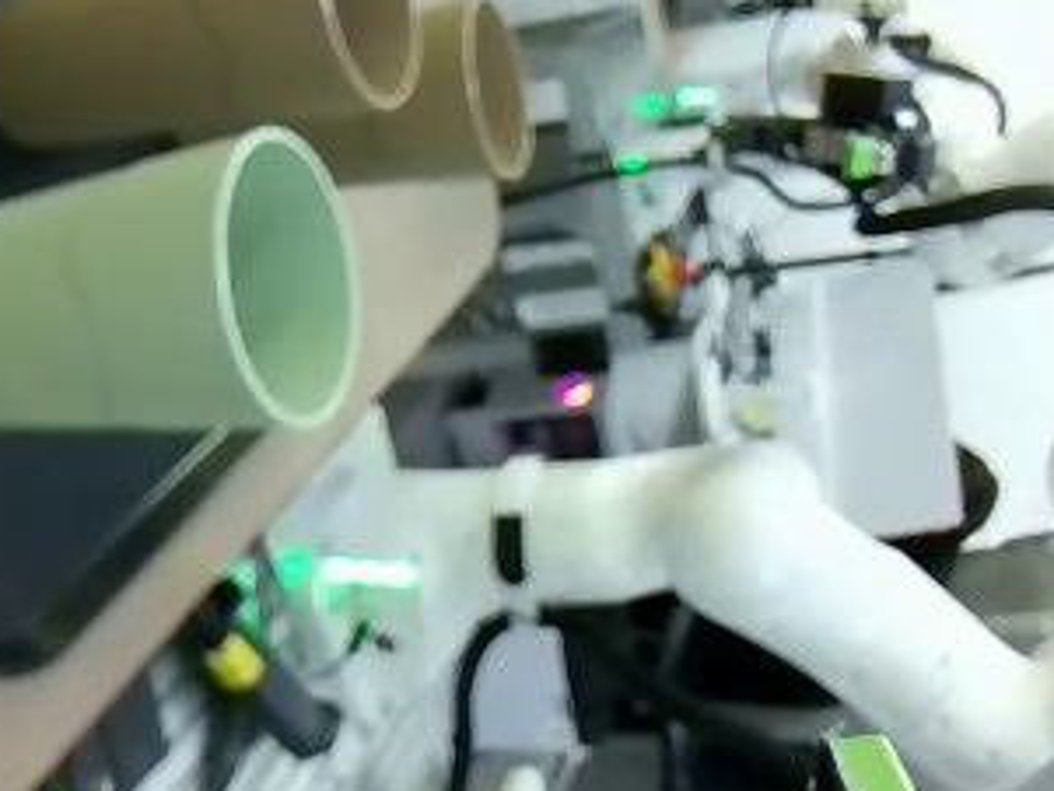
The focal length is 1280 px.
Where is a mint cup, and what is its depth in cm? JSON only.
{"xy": [169, 292], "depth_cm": 33.0}
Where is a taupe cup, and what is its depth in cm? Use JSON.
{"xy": [239, 19], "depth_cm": 41.8}
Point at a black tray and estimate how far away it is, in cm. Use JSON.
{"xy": [12, 533], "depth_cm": 47.4}
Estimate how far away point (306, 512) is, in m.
1.011
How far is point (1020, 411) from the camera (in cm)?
379.2
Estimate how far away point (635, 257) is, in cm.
226.4
